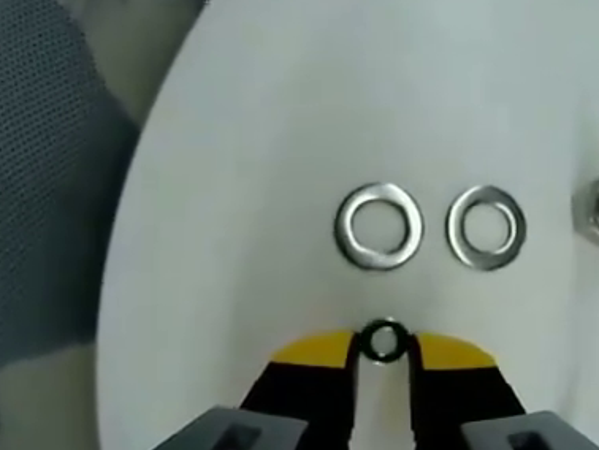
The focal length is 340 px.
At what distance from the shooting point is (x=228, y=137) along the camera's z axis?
15.1 cm

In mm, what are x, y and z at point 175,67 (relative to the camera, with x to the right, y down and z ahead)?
(-75, -86, 168)

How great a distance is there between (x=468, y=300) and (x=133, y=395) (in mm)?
161

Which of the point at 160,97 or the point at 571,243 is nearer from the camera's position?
the point at 571,243

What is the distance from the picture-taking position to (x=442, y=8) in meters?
0.14

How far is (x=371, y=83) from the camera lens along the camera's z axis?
0.467 ft

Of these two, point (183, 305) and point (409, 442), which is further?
point (183, 305)

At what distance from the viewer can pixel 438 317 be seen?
11.9 cm

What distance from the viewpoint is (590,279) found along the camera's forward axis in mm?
106

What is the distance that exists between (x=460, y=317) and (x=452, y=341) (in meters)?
0.03

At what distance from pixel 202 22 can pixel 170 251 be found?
0.13 meters

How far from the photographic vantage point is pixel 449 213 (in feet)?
0.41

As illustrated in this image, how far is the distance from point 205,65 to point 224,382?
0.15 metres

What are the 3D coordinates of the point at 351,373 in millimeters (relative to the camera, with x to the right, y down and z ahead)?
(13, 42, 88)

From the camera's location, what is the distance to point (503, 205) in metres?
0.12

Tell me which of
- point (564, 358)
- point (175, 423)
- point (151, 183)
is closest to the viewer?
point (564, 358)

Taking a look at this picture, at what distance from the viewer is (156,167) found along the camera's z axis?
0.16 metres
